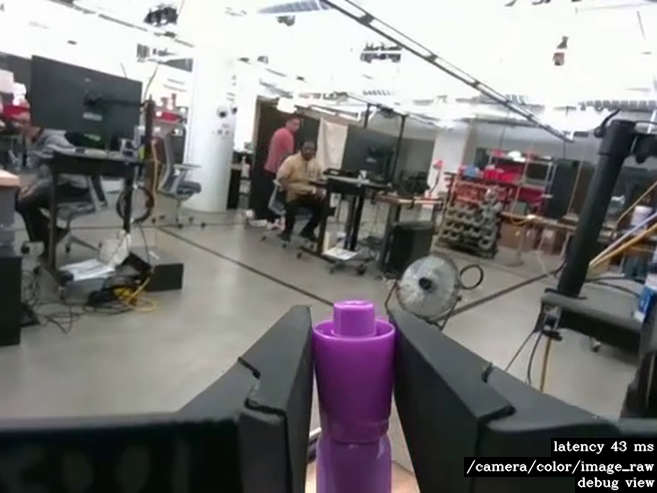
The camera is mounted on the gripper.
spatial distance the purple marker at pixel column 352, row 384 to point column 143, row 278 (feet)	11.3
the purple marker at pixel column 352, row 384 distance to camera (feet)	0.3
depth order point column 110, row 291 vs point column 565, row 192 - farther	point column 565, row 192
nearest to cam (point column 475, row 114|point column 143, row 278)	point column 143, row 278
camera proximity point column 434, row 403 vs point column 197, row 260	point column 434, row 403
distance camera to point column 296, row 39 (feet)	20.2
